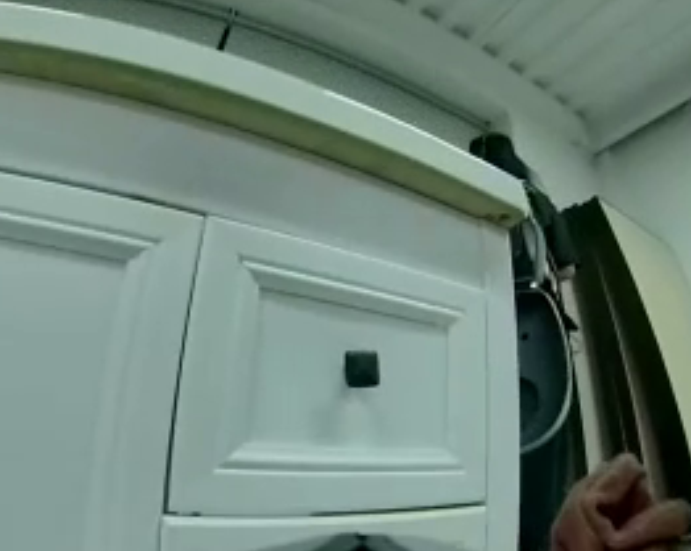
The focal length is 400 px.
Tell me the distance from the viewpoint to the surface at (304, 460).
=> Roughly 283 millimetres.
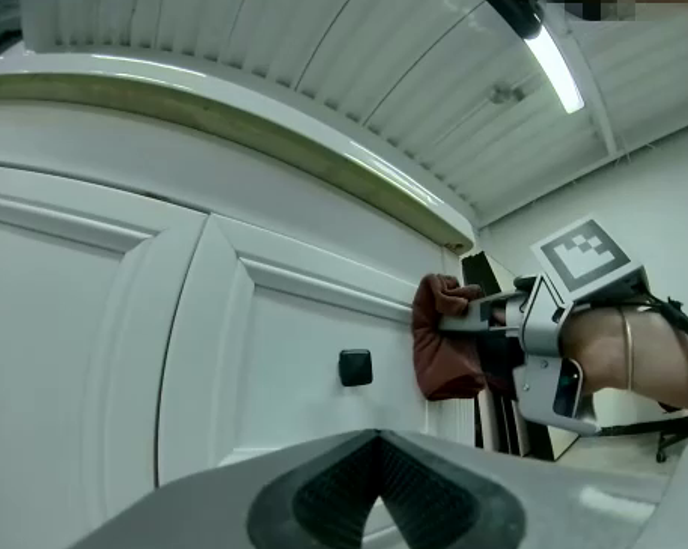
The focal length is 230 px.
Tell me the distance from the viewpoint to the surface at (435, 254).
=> Roughly 327 millimetres.
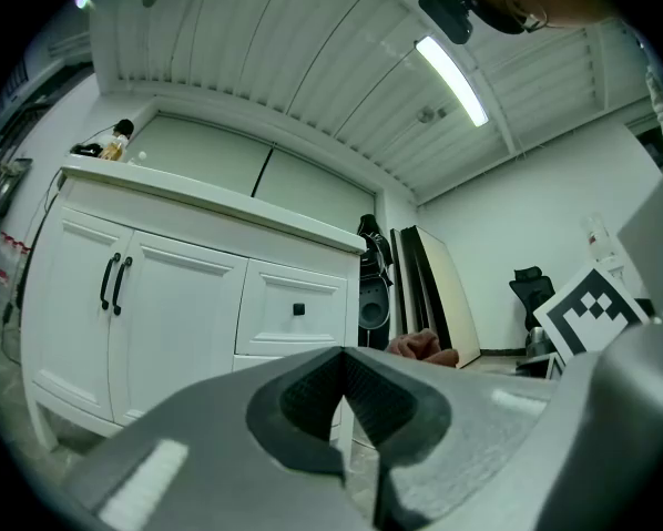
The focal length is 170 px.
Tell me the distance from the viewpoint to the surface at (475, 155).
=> Roughly 1717 millimetres.
